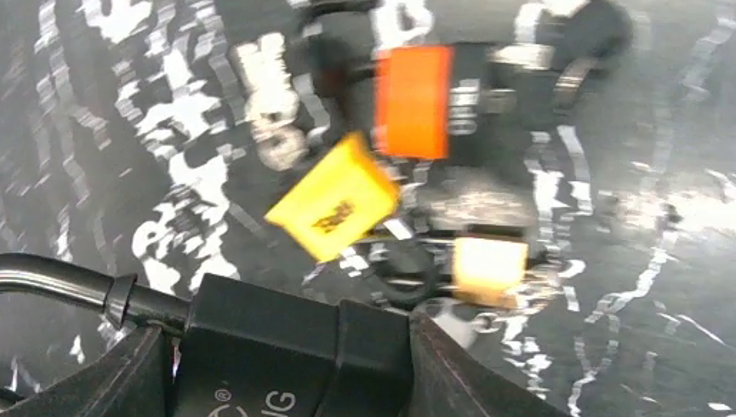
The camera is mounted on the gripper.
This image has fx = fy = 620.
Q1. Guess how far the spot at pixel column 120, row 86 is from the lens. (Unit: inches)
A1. 11.6

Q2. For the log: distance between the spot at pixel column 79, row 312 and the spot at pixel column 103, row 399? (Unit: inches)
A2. 11.5

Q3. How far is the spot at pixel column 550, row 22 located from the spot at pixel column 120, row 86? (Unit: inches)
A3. 7.7

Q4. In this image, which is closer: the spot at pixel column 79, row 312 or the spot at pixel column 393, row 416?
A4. spot at pixel column 393, row 416

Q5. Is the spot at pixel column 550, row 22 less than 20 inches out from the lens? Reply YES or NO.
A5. YES

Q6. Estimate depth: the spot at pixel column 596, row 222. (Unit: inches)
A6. 10.2

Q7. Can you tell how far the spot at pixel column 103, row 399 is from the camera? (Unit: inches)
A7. 3.4

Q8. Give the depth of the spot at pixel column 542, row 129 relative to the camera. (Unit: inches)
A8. 10.0

